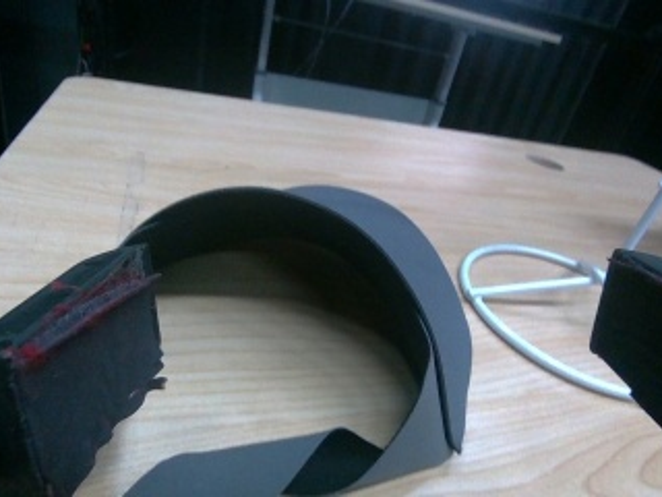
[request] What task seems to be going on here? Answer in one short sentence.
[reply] The gripper seems to be reaching to pick up the curved grey item.
[request] Is the grey visor located at [350, 301] out past 36 cm from the camera?
[reply] no
[request] What's the camera depth reading for pixel [269, 427] (cm)?
[reply] approximately 16.3 cm
[request] Quick check: how far is the grey visor located at [350, 301] from pixel [65, 168] (cm)?
[reply] approximately 20.7 cm
[request] Which has more distance from the camera: pixel [373, 172] or pixel [75, 235]?
[reply] pixel [373, 172]
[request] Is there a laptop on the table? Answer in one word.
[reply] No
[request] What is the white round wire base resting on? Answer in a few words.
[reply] The light wooden table
